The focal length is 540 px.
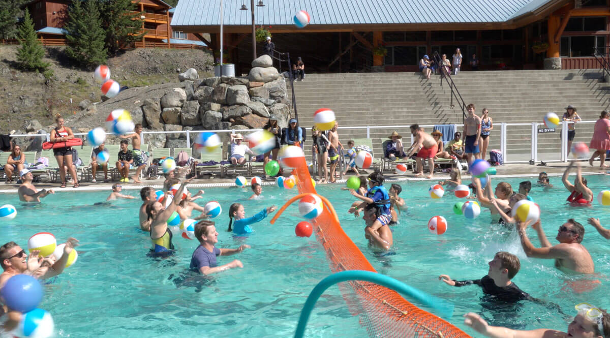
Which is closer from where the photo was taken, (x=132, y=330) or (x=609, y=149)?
(x=132, y=330)

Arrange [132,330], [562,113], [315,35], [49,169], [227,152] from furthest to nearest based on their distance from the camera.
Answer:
[315,35] > [562,113] > [227,152] > [49,169] > [132,330]

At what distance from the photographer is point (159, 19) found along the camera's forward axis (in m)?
52.0

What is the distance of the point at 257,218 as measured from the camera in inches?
297

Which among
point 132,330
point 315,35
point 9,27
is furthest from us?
point 9,27

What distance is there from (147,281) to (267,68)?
1390cm

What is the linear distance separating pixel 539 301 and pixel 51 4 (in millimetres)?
51750

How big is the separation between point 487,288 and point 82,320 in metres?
4.12

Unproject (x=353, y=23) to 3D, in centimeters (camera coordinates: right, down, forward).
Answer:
(222, -668, 2475)

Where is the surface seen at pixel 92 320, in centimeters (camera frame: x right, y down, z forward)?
(-222, 159, 564)

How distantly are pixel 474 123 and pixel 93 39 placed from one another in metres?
36.7

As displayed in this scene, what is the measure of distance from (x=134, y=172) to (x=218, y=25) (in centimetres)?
1195

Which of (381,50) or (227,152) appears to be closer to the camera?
(227,152)

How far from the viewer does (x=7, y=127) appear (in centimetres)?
3725

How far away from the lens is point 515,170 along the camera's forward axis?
543 inches

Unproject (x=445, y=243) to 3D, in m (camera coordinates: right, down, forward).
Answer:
(2.12, 1.13, 8.16)

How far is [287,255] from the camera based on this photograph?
7832 millimetres

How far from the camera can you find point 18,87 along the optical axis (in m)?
40.0

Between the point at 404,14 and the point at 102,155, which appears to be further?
the point at 404,14

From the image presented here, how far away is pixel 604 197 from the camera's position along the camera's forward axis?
7910 mm

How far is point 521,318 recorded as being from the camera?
511 centimetres

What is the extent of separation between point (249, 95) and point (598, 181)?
11237mm

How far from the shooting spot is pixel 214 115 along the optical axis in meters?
18.0
